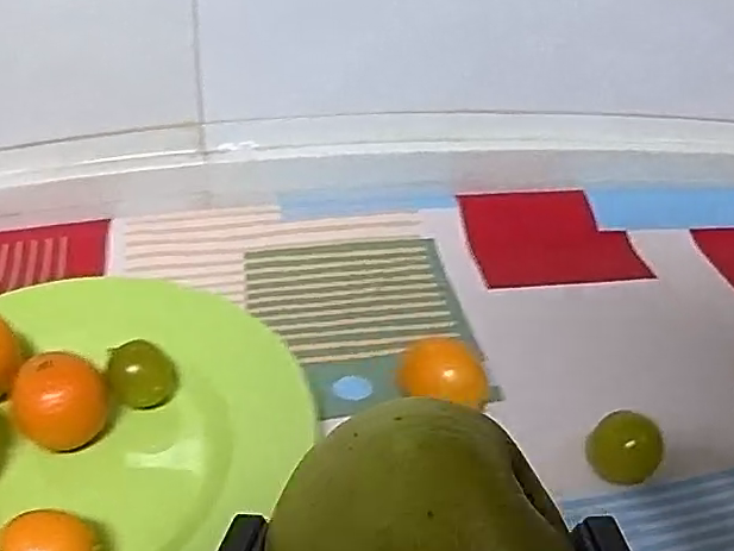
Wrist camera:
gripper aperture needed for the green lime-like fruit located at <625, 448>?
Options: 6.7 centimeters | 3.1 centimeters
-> 3.1 centimeters
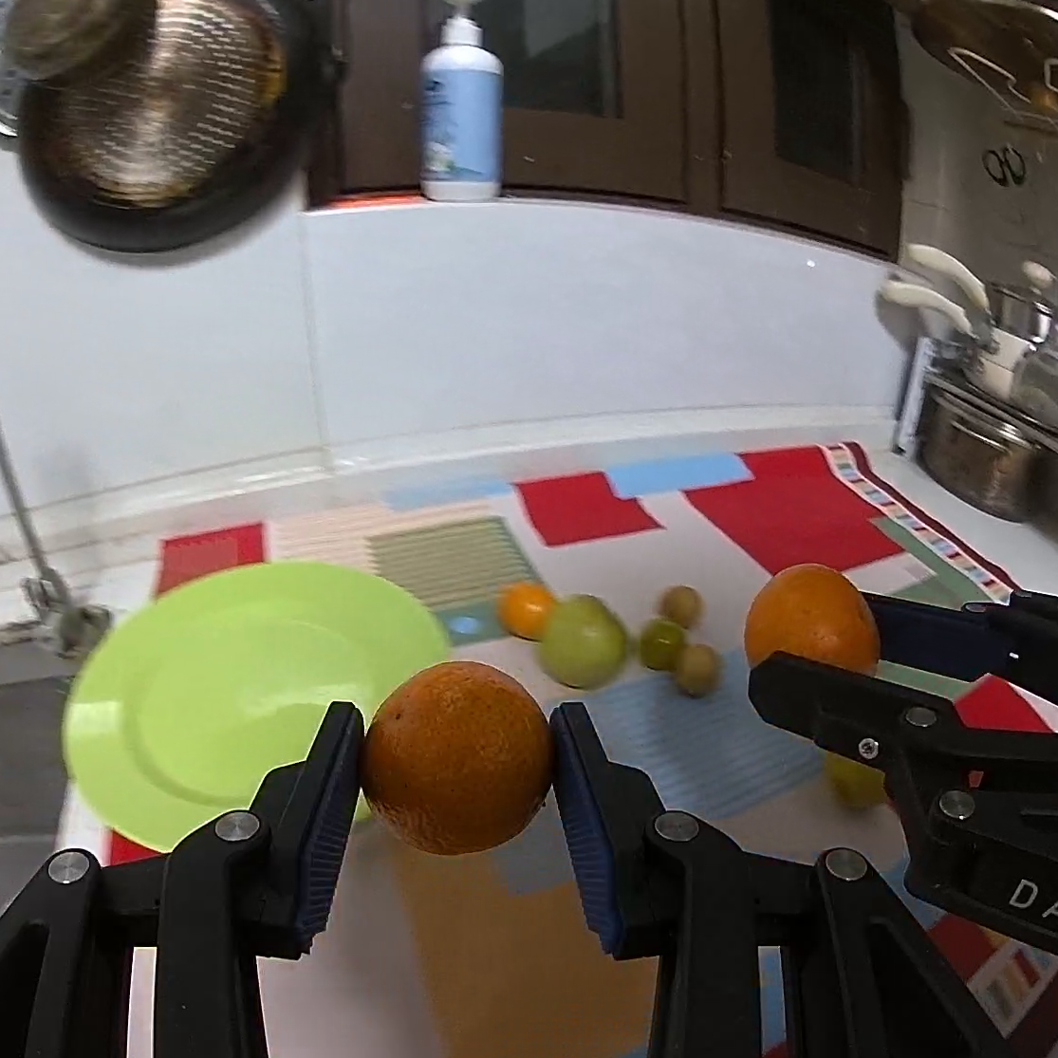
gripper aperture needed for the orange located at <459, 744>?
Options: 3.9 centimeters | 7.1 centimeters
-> 3.9 centimeters
